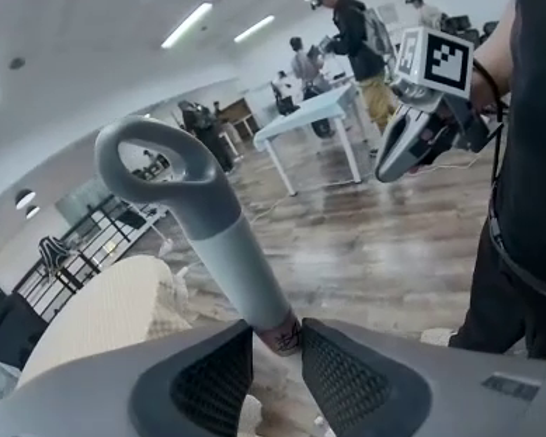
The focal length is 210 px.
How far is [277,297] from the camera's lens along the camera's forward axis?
10.3 centimetres

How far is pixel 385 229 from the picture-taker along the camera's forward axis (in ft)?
4.219

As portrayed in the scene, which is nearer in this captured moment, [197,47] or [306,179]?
[306,179]

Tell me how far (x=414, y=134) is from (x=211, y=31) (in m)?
6.644

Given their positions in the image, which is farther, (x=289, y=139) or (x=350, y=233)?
(x=289, y=139)

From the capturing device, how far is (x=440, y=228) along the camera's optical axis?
3.500 feet

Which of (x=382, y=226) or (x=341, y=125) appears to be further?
(x=341, y=125)

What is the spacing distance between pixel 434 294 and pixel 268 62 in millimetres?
6493

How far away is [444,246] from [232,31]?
674.4 centimetres

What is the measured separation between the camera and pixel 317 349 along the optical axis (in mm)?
94

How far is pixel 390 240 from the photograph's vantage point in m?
1.197

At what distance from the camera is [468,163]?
131.3 cm

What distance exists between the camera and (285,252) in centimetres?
158.5

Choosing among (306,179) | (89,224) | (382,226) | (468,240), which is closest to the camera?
(468,240)

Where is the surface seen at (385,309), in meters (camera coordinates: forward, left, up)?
(0.903, -0.539, -0.441)

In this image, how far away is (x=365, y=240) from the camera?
4.266ft

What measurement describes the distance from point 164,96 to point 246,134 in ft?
8.027

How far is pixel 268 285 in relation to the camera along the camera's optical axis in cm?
10.1

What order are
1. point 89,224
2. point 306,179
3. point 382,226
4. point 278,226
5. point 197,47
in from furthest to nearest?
point 197,47 > point 89,224 > point 306,179 > point 278,226 > point 382,226

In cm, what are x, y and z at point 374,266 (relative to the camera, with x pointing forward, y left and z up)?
(112.4, -57.5, -27.3)

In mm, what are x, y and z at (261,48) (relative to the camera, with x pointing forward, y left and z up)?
(4946, 324, 4727)

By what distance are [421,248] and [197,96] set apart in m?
5.821

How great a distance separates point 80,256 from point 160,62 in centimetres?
433.7
